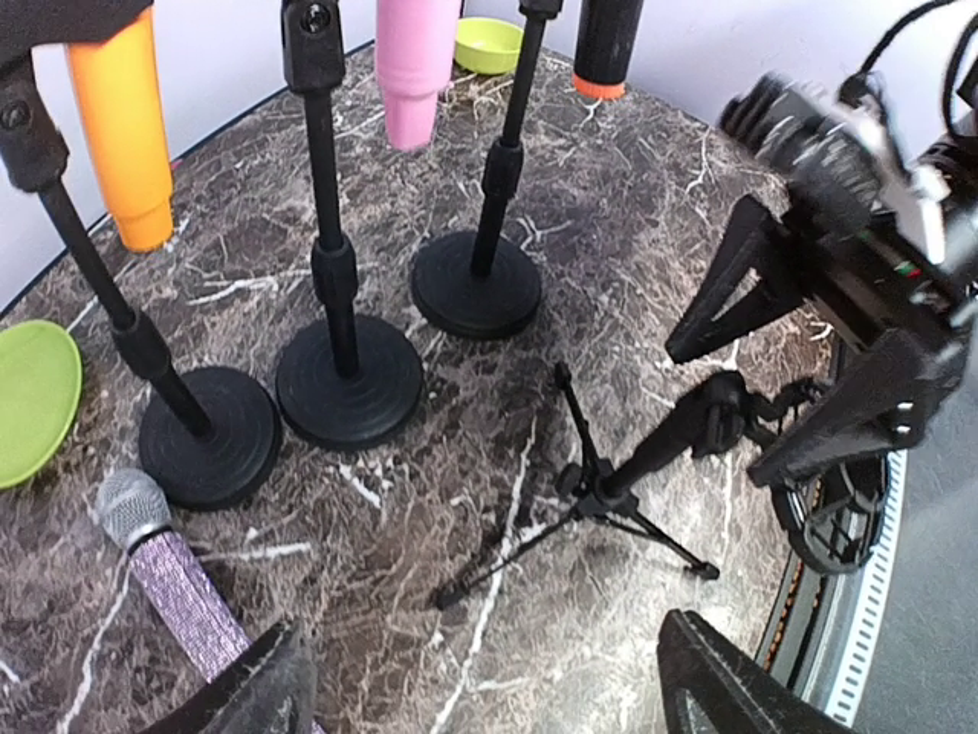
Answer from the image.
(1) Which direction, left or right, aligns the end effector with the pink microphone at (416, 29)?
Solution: left
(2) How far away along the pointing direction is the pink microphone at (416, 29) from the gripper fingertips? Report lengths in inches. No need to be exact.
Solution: 6 inches
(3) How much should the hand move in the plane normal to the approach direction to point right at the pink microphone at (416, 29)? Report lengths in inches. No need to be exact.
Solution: left by 1 inch; up by 5 inches
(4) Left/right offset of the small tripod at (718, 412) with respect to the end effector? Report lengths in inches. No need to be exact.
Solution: right by 4 inches
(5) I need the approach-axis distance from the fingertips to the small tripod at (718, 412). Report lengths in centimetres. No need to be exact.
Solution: 11 centimetres
